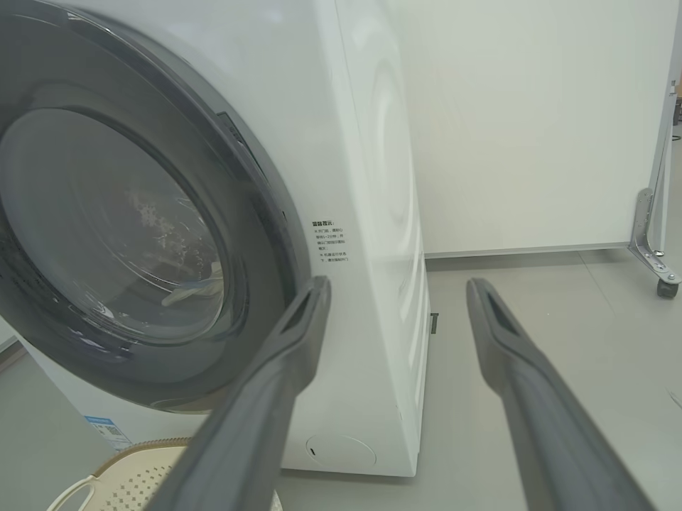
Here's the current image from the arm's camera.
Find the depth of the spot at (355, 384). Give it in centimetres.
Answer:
41.7 centimetres.
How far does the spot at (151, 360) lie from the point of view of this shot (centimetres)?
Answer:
42.3 centimetres.
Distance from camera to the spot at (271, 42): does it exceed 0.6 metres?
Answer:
Nope.
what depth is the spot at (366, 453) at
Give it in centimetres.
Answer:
49.1 centimetres.
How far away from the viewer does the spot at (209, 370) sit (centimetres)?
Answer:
39.8 centimetres.
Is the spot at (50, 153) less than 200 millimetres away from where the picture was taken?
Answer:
Nope.
